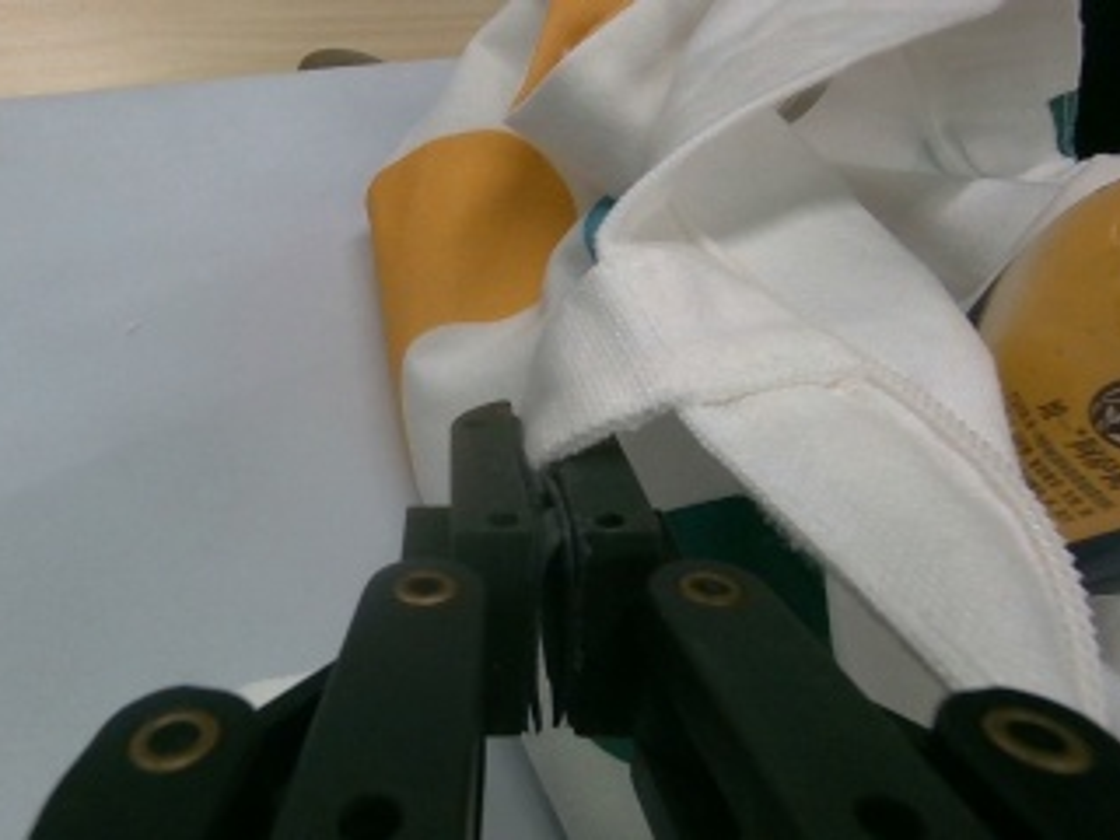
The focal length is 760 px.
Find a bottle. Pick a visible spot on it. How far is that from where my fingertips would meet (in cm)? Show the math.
Where the fingertips would meet: pixel (516, 470), depth: about 11.4 cm
Bottle: pixel (1107, 351), depth: about 10.2 cm
Ahead = object depth - fingertip depth = 10.2 - 11.4 = -1.2 cm
Right of the fingertips: about 7.9 cm
Down from the fingertips: about -1.7 cm
Straight-line distance = sqrt(ahead^2 + right^2 + down^2) = sqrt((-1.2)^2 + 7.9^2 + (-1.7)^2) = 8.2 cm
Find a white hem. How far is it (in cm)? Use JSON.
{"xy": [691, 376], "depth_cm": 8.9}
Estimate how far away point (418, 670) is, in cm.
6.1
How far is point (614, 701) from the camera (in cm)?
8.0
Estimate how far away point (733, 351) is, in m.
0.091
